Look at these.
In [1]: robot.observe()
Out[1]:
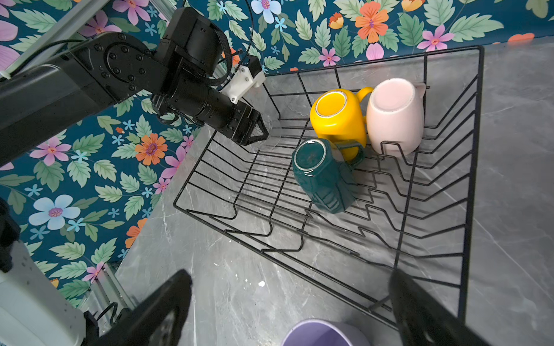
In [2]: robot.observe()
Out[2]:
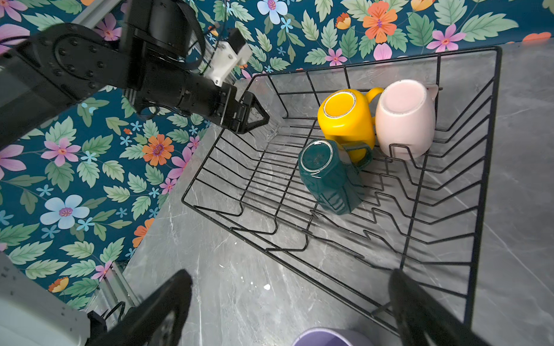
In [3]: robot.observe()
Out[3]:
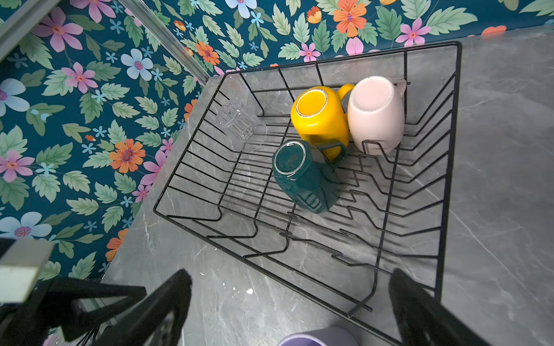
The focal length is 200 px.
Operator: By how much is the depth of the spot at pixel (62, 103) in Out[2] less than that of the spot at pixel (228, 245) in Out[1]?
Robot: 0.237 m.
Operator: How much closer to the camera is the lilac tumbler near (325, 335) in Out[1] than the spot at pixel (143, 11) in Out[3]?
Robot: 0.371 m.
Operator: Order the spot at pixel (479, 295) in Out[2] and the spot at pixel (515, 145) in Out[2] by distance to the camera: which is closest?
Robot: The spot at pixel (479, 295) in Out[2].
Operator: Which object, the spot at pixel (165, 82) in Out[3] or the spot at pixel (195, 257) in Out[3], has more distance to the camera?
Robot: The spot at pixel (165, 82) in Out[3].
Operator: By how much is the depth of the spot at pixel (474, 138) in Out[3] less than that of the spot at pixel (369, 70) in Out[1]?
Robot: 0.178 m.
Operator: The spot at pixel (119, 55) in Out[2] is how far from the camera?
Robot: Approx. 0.226 m.
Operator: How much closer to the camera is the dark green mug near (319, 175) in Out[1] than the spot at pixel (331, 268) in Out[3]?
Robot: 0.059 m.
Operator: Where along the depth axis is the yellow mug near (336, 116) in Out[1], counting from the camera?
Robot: Approx. 0.292 m.
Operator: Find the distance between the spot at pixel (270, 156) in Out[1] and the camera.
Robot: Approx. 0.496 m.
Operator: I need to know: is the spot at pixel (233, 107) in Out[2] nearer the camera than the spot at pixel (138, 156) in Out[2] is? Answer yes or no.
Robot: Yes.
